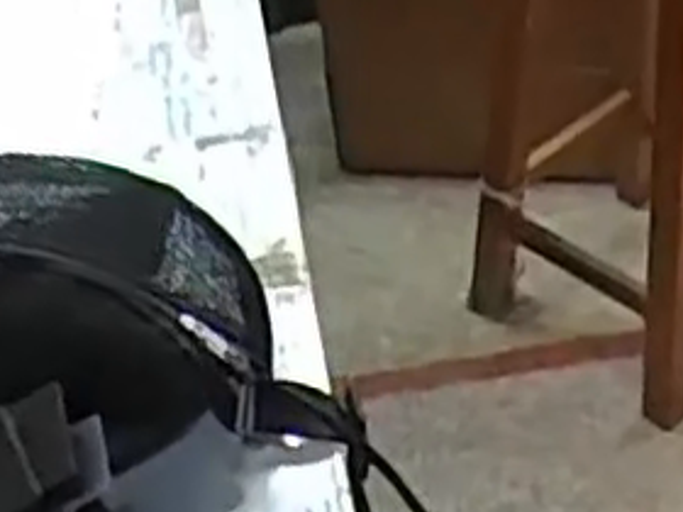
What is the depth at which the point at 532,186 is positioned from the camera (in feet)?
6.12

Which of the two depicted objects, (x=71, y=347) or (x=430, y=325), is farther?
(x=430, y=325)

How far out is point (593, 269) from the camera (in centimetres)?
171.6

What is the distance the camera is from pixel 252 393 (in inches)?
25.28

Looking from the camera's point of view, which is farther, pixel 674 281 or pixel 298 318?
pixel 674 281

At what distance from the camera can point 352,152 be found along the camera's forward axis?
7.436ft

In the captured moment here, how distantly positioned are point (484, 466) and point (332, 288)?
1.137 ft

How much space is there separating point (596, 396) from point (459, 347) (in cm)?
19.8

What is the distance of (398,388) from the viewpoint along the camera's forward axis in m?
1.76

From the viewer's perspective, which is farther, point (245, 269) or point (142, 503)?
point (245, 269)

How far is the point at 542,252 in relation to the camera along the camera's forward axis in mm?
1723

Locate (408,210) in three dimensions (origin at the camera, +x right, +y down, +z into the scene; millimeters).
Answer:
(85, -58, 1983)

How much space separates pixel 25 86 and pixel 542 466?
0.86 meters

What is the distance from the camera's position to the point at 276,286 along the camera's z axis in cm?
75.8

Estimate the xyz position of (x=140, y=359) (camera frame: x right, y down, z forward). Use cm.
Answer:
(-8.5, 4.4, 65.3)

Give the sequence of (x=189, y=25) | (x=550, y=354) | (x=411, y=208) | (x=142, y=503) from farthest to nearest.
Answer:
1. (x=411, y=208)
2. (x=550, y=354)
3. (x=189, y=25)
4. (x=142, y=503)

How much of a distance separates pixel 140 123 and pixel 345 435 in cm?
27.1

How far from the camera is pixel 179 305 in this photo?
674mm

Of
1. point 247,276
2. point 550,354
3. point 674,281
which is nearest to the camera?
point 247,276

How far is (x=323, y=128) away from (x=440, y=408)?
60.7 centimetres

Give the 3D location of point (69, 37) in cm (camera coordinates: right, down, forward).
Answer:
(-17.1, -13.7, 95.5)

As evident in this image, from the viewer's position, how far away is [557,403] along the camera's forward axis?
1.72 meters

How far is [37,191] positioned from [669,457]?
1.07 meters
